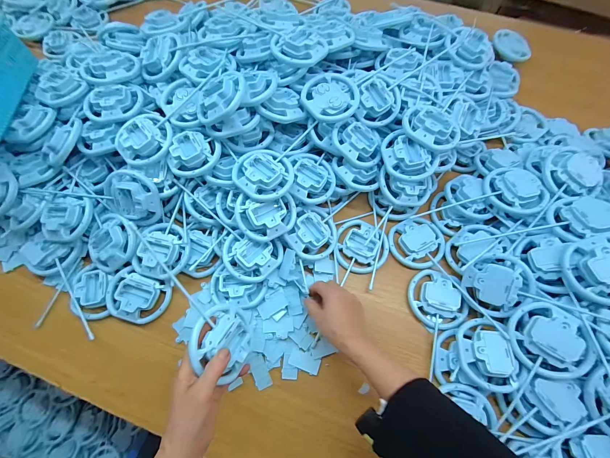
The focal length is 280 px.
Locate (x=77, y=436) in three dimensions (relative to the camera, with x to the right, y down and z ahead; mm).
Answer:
(-690, 627, 846)

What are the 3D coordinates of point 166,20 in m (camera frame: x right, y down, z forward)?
(-0.303, -0.456, 0.612)

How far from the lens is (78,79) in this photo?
0.54m

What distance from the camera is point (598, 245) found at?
0.42 metres

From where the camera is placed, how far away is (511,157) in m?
0.58

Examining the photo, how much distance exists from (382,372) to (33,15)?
1.26 metres

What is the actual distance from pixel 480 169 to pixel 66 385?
856 millimetres

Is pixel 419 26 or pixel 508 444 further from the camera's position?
pixel 419 26

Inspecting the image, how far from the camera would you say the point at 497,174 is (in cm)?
54.0

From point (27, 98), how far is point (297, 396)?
0.77 metres

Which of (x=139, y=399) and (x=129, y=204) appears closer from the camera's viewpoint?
(x=139, y=399)

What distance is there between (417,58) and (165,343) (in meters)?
0.74

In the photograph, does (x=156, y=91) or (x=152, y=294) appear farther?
(x=156, y=91)

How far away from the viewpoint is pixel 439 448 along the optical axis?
314 millimetres

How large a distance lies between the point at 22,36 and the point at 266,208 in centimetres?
93.8

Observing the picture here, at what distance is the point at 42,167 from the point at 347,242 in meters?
0.61

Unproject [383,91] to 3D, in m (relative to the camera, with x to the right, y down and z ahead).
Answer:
(0.149, -0.261, 0.531)

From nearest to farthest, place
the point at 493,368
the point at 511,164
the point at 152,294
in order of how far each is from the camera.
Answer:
the point at 493,368
the point at 152,294
the point at 511,164

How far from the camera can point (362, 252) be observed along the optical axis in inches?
20.74

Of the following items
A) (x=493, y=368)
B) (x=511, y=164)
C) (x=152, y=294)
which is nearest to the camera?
(x=493, y=368)

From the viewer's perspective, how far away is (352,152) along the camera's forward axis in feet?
1.66

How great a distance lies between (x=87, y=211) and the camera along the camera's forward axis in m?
0.52

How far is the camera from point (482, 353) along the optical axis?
426 mm
